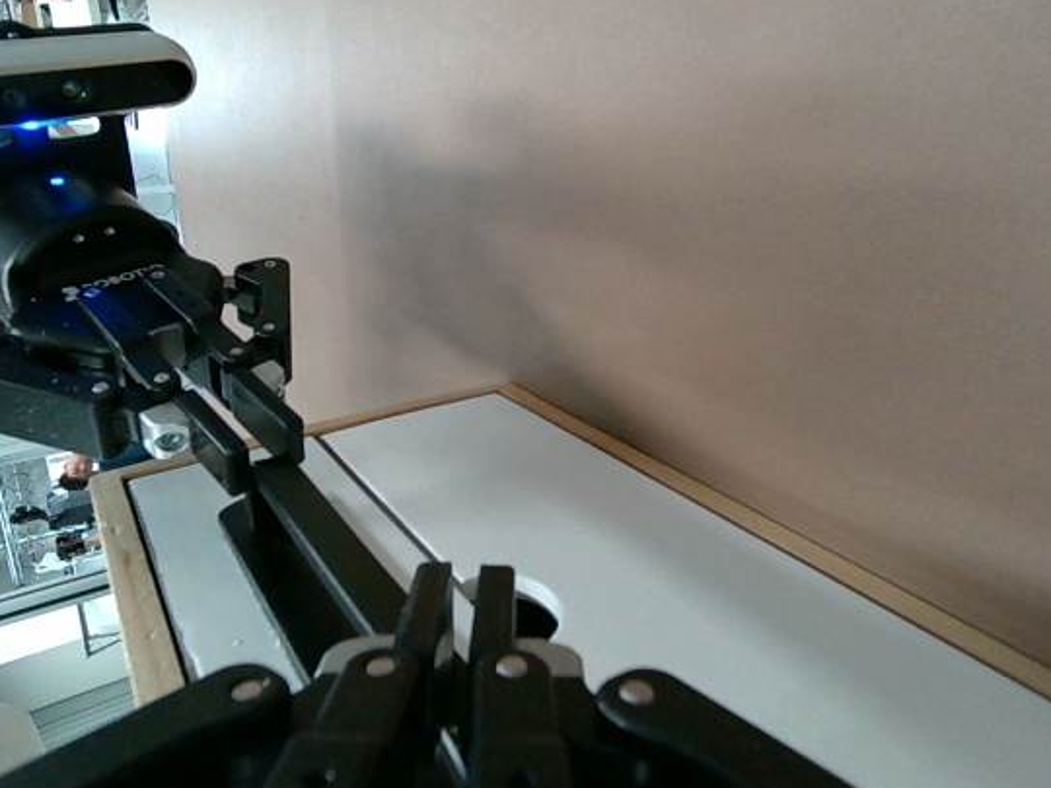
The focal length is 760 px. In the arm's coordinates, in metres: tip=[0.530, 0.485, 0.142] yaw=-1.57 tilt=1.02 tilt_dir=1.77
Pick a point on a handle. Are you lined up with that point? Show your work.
Handle: at (310, 537)
Where the gripper would land if lowered vertically: (848, 457)
Gap right in the picture ≈ -0.062 m
Gap up in the picture ≈ -0.009 m
Picture right, in the arm's axes = (cos(yaw), sin(yaw)) = (cos(-1.57), sin(-1.57)) = (0.001, -1.000)
Picture up, in the arm's axes = (-sin(yaw), cos(yaw)) = (1.000, 0.001)
Move = gap right × picture right + gap up × picture up = -0.062 × (0.001, -1.000) + (-0.009) × (1.000, 0.001) = (-0.009, 0.062) m
Goal = tip + move = (0.530, 0.485) + (-0.009, 0.062) = (0.521, 0.547) m
Distance to move = √((-0.009)² + 0.062²) = 0.063 m
Lined up (within 0.02 m)? 0.063 ≥ 0.02, so no
